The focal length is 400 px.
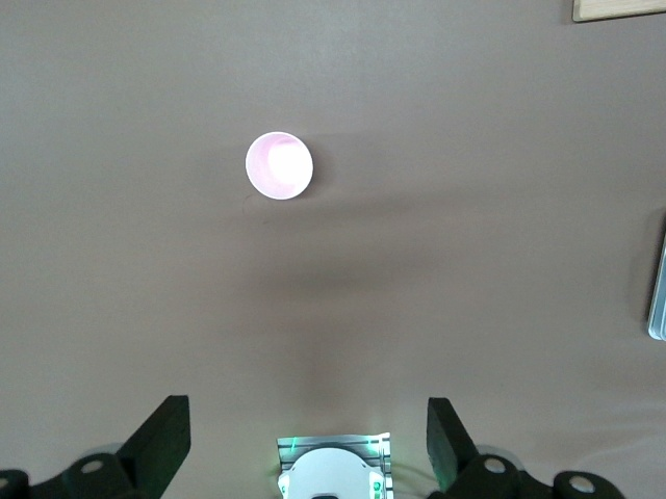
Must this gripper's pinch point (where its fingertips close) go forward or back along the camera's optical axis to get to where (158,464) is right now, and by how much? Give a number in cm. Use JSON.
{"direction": "back", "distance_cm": 4.0}

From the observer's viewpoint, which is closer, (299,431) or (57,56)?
(57,56)

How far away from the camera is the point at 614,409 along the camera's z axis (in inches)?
25.79

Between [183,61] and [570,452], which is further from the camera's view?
[570,452]

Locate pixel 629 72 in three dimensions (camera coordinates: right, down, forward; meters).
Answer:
(0.354, -0.220, 0.483)

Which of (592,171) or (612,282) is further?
(612,282)

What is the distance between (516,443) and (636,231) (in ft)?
1.295

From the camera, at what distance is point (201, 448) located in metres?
0.706

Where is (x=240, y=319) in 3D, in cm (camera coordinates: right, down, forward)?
(-14.5, 10.0, 61.3)

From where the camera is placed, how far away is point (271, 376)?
25.52 inches

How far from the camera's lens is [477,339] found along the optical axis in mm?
615

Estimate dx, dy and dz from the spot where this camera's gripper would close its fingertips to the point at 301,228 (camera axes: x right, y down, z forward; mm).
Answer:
(-38, -98, 397)

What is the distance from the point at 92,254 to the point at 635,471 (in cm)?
96.3

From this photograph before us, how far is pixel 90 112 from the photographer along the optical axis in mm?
514

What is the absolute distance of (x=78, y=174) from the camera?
0.541m

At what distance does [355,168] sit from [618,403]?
0.576 m

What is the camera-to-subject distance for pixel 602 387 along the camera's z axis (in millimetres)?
641

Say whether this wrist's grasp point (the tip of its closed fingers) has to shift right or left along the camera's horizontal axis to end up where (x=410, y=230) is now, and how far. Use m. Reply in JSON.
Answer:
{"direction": "right", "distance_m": 0.113}

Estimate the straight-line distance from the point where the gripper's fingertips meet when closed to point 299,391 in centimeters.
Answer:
52.1

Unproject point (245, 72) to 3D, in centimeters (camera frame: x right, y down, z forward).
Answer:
(-11.2, -22.4, 49.4)

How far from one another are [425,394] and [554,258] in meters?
0.290

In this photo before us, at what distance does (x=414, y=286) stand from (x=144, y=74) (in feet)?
1.488

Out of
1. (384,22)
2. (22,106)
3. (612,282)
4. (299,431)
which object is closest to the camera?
(384,22)

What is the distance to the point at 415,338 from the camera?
61.7 cm

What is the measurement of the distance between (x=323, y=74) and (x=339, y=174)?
0.124 metres

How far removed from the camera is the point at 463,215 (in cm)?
54.9

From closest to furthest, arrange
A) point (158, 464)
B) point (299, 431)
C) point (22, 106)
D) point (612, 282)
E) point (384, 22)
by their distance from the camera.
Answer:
point (158, 464), point (384, 22), point (22, 106), point (612, 282), point (299, 431)
